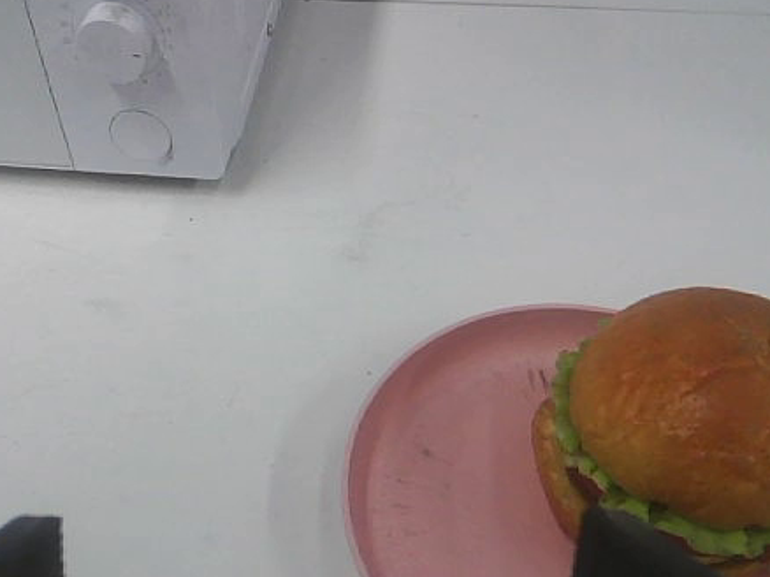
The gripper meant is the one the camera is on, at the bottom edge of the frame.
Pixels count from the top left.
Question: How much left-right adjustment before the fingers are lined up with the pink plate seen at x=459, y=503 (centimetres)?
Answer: Right: 7.1 centimetres

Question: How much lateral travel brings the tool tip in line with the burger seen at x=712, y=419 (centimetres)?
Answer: Right: 14.5 centimetres

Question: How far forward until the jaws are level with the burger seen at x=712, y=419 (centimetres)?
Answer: 17.9 centimetres

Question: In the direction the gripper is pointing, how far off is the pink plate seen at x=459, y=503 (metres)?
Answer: 0.247 metres

